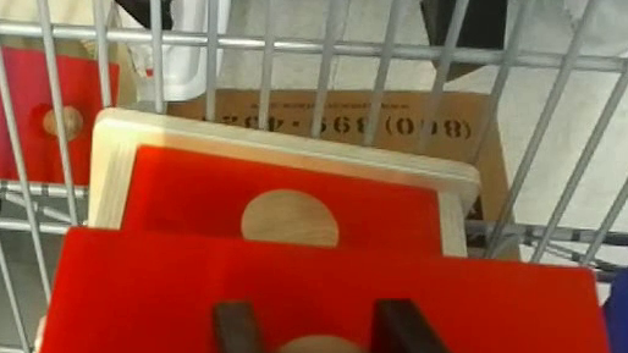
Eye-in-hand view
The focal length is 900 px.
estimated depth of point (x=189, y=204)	0.33 meters
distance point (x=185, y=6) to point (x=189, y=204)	0.51 meters
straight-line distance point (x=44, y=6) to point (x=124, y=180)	0.07 meters
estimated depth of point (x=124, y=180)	0.34 meters
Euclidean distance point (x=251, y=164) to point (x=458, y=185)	0.08 meters
